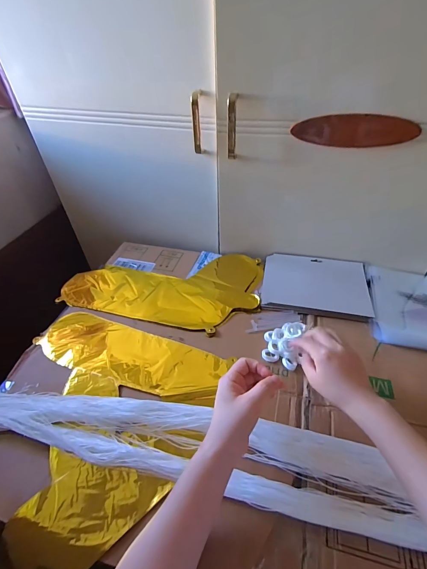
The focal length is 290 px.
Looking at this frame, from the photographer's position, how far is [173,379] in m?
0.459

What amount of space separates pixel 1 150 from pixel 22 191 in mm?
139

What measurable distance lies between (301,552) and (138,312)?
0.436 metres

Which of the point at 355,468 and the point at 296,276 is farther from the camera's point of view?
the point at 296,276

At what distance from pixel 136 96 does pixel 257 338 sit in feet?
2.605

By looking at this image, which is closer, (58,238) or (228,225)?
(228,225)

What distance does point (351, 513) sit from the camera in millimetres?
338

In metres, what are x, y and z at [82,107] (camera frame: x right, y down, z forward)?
(-0.354, -0.470, 0.798)

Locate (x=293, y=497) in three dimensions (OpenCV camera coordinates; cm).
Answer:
(9.8, 26.4, 34.4)

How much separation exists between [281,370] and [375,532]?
0.223 m

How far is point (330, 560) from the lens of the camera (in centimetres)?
31.1

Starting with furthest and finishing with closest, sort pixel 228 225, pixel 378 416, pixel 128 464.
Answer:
1. pixel 228 225
2. pixel 128 464
3. pixel 378 416

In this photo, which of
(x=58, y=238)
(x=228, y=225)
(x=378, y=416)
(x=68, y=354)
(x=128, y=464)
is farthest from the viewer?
(x=58, y=238)

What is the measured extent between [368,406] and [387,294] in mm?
321

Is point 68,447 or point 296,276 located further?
point 296,276

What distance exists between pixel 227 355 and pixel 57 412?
0.276 metres

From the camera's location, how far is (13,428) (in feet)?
1.330

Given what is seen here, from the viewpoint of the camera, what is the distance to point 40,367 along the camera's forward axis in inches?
19.40

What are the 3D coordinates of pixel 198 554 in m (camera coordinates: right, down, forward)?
(-0.017, 0.290, 0.292)

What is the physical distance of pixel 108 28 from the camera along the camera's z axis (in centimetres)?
78.1

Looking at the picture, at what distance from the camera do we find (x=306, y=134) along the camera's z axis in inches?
20.53

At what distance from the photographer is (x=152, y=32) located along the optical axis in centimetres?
81.9

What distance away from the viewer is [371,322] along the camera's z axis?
0.543 meters
